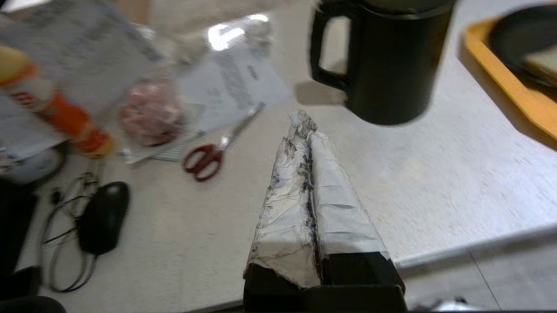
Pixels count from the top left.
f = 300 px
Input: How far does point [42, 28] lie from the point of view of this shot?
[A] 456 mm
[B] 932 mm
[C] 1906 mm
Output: [A]
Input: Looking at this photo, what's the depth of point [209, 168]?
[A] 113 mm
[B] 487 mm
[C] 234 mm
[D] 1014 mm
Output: [B]
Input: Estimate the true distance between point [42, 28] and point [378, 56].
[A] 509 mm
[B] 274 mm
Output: [A]
